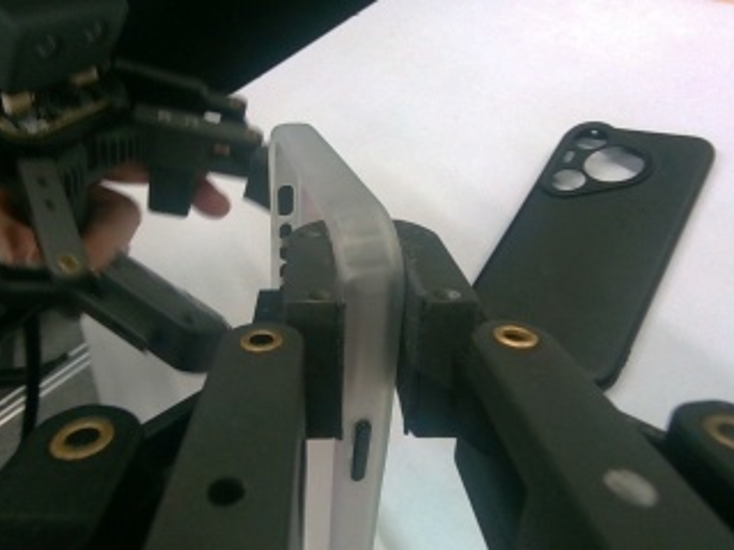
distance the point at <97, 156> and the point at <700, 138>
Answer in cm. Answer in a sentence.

The vector from the point at <97, 156> to the point at <700, 138> has a length of 29.9 cm.

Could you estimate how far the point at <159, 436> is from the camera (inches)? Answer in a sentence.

Looking through the camera, the point at <159, 436> is about 2.6 in away.

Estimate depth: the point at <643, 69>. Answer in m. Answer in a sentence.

From the lens, the point at <643, 69> is about 0.347 m away.

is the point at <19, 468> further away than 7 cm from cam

No

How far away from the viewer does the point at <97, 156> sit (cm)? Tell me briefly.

The point at <97, 156> is at a depth of 17.4 cm.

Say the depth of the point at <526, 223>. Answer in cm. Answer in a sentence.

In this image, the depth of the point at <526, 223> is roughly 28.1 cm.

